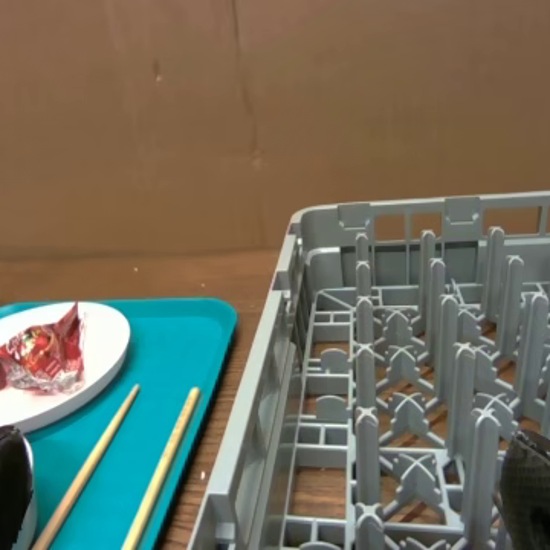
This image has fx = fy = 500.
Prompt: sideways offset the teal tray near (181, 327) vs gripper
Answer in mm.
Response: 83 left

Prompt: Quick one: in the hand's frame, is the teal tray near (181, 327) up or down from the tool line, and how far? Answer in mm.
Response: 182 down

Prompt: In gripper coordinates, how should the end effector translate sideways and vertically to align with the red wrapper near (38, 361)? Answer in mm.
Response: 183 left; 160 down

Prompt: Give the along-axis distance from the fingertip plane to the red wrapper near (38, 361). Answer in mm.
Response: 261

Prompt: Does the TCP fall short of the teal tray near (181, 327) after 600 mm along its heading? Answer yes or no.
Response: No.

